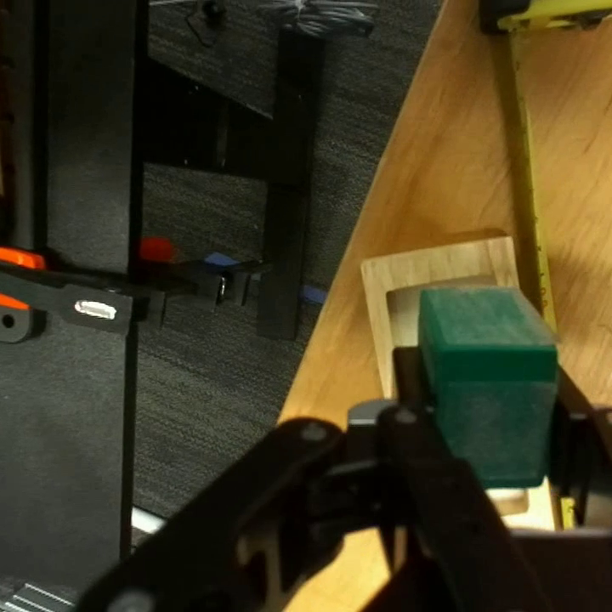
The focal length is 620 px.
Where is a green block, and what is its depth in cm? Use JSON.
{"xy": [486, 341], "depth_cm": 14.3}
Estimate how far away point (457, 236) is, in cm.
23.0
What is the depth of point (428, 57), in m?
0.221
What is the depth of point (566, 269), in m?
0.228
